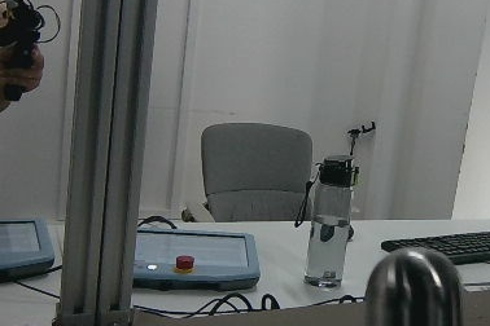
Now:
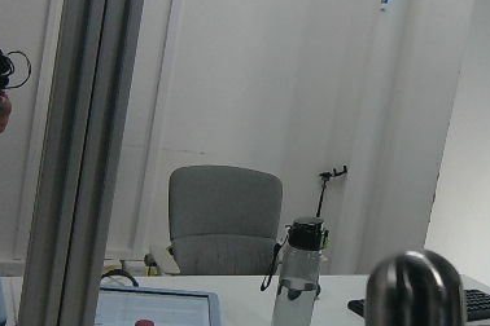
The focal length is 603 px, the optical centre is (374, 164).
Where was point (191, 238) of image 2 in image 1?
[225, 194]
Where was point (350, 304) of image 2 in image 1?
[383, 245]
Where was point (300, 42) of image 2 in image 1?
out of view
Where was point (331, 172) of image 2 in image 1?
[359, 129]
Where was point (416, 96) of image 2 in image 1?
[442, 47]
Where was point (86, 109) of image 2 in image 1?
[117, 23]
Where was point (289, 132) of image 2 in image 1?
[316, 90]
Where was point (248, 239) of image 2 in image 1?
[280, 195]
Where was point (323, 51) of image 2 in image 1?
[347, 6]
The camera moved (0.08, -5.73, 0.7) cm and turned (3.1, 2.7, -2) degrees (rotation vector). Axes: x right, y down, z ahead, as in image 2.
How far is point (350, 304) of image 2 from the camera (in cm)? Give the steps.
In image 1: (383, 245)
Lens distortion: small
Without the rotation = (383, 245) rotated by (-3.1, -2.7, 2) degrees = (351, 278)
Disparity in y = 278 - 304 = -26 px
Pixels from centre = 278 - 164 = 114 px
Depth = (focal length * move down - pixels from centre * move ahead) / disparity = (603 * (-5.73) - 114 * 0.7) / (-26) = (-3455.19 - 79.8) / (-26) = -3534.99 / (-26) = 136.0 cm
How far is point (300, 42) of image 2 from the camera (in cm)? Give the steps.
In image 1: out of view, so can't triangulate
Depth ≈ 276.0 cm
